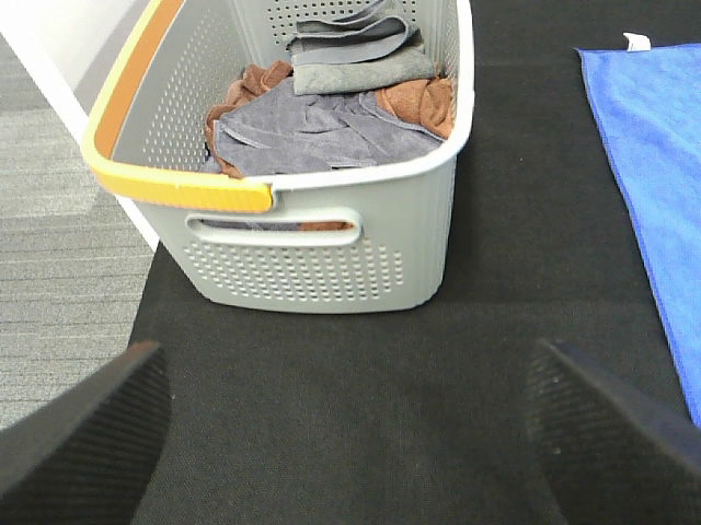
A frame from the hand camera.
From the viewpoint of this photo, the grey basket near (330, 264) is 0.40 m away.
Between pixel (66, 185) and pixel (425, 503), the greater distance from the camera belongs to pixel (66, 185).
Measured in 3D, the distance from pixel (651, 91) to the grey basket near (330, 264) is 0.44 m.
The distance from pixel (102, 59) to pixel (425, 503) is 0.51 m.
